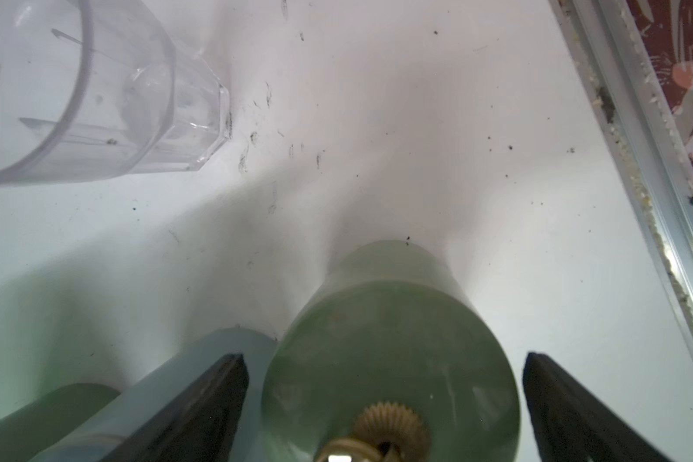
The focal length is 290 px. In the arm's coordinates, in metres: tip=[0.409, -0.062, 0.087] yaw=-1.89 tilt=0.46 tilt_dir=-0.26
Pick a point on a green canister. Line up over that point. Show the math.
Green canister: pixel (398, 300)
Where the gripper would land: (383, 369)
Gap right in the picture: about 0.004 m
Gap up in the picture: about 0.025 m
Picture right, in the arm's axes = (cos(yaw), sin(yaw)) = (cos(-1.89), sin(-1.89)) = (-0.314, -0.949)
Picture up, in the arm's axes = (-sin(yaw), cos(yaw)) = (0.949, -0.314)
Move = gap right * picture right + gap up * picture up = 0.004 * (-0.314, -0.949) + 0.025 * (0.949, -0.314) = (0.022, -0.012) m
New position = tip + move = (0.409, -0.062) + (0.022, -0.012) = (0.431, -0.074) m
Length of the move = sqrt(0.022^2 + (-0.012)^2) = 0.025 m
Lined up to begin with (within 0.02 m)? 0.025 >= 0.02, so no
